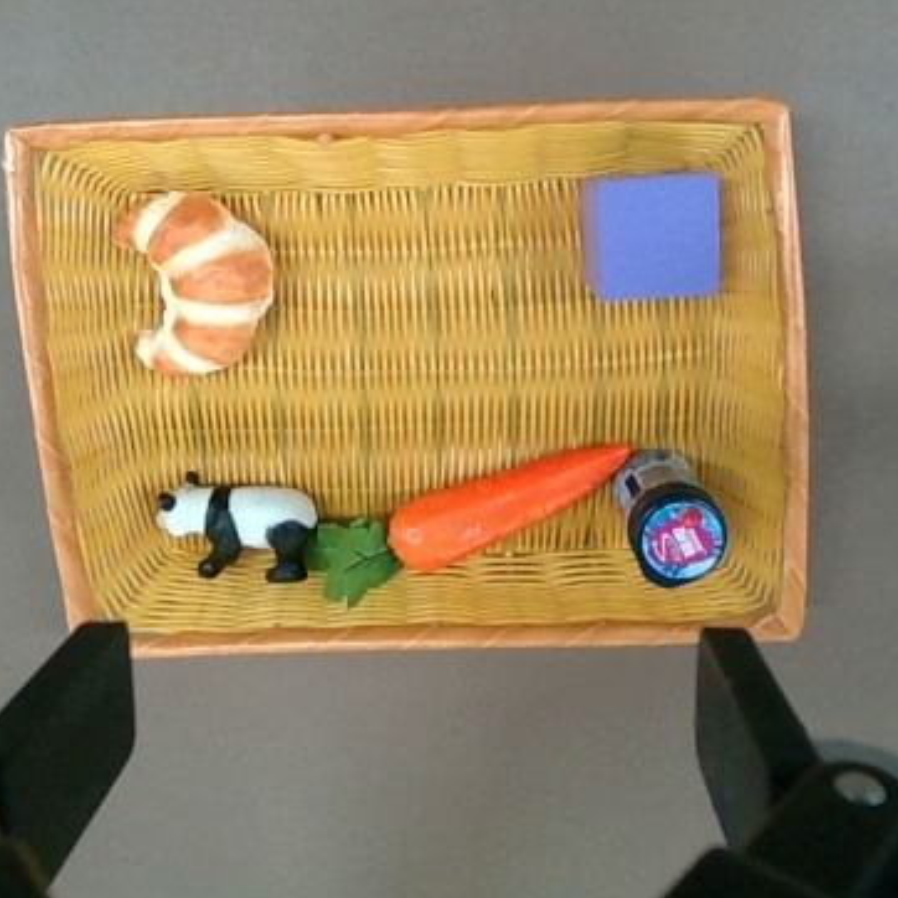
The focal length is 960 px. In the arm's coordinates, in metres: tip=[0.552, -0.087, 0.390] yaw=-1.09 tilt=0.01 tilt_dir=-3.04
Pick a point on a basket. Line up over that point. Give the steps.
Basket: at (435, 348)
Spot straight below the gripper: (460, 361)
Offset right in the picture ≈ -0.014 m
Offset up in the picture ≈ 0.008 m
Picture right, in the arm's axes = (cos(yaw), sin(yaw)) = (cos(-1.09), sin(-1.09)) = (0.462, -0.887)
Picture up, in the arm's axes = (-sin(yaw), cos(yaw)) = (0.887, 0.462)
Move = offset right * picture right + offset up * picture up = -0.014 * (0.462, -0.887) + 0.008 * (0.887, 0.462) = (0.001, 0.016) m
Target = tip + move = (0.552, -0.087) + (0.001, 0.016) = (0.553, -0.071) m
Length of the move = sqrt(0.001^2 + 0.016^2) = 0.016 m
Lined up before the move (within 0.02 m)? 0.016 < 0.02, so yes
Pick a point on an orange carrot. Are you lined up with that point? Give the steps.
Orange carrot: at (442, 527)
Spot straight below the gripper: (460, 361)
Offset right in the picture ≈ -0.010 m
Offset up in the picture ≈ -0.087 m
Picture right, in the arm's axes = (cos(yaw), sin(yaw)) = (cos(-1.09), sin(-1.09)) = (0.462, -0.887)
Picture up, in the arm's axes = (-sin(yaw), cos(yaw)) = (0.887, 0.462)
Move = offset right * picture right + offset up * picture up = -0.010 * (0.462, -0.887) + (-0.087) * (0.887, 0.462) = (-0.082, -0.031) m
Target = tip + move = (0.552, -0.087) + (-0.082, -0.031) = (0.470, -0.118) m
Length of the move = sqrt((-0.082)^2 + (-0.031)^2) = 0.088 m
Lined up (within 0.02 m)? 0.088 >= 0.02, so no
